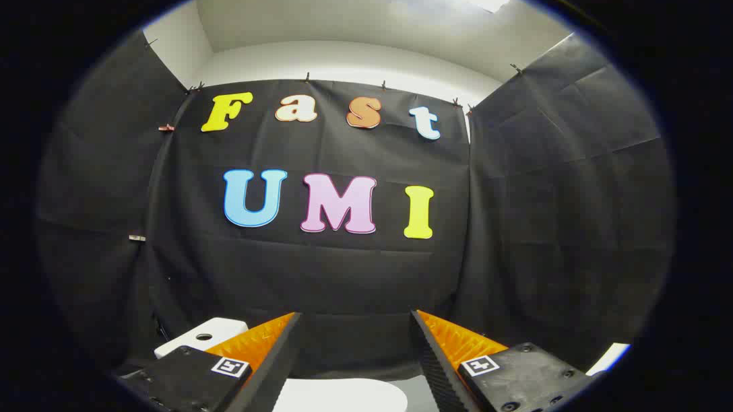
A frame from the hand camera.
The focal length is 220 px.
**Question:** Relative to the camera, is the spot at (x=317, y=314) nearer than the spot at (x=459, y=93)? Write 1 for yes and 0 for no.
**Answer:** 1

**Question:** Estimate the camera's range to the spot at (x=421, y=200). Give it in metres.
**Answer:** 1.153 metres.

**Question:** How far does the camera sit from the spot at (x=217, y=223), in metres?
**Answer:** 0.847 metres.

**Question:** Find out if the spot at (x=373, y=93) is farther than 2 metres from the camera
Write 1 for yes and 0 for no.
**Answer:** 0

